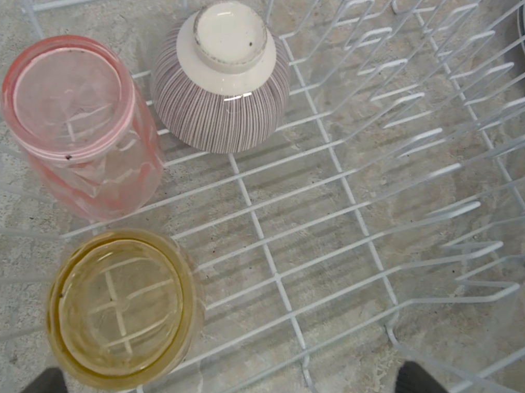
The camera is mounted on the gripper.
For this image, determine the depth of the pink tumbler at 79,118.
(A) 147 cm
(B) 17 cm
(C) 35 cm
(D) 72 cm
(B)
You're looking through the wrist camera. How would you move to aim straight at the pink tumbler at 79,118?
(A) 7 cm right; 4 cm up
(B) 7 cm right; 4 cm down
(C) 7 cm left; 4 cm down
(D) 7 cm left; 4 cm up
(D)
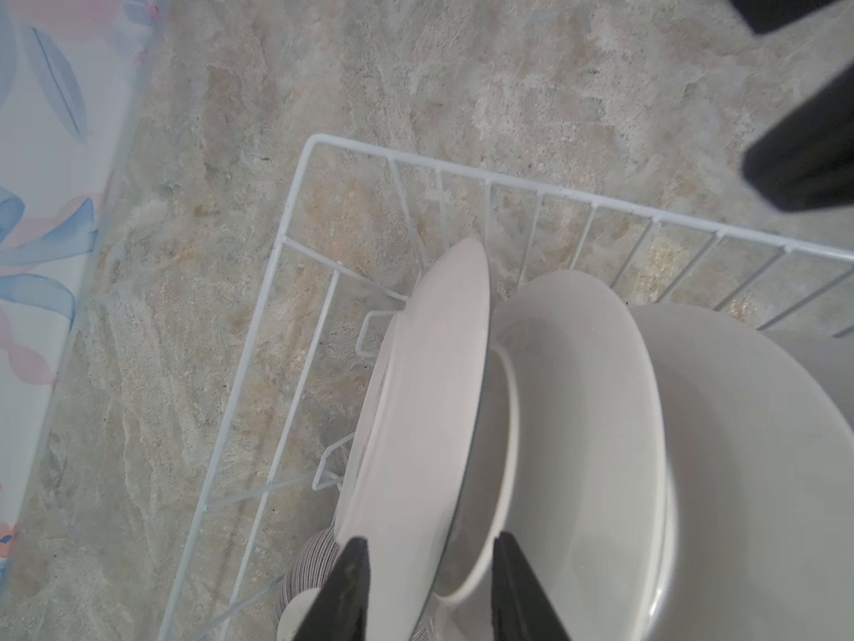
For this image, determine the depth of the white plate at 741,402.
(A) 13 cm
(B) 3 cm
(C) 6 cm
(A)
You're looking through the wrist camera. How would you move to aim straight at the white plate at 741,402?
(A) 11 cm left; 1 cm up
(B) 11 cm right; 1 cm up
(B)
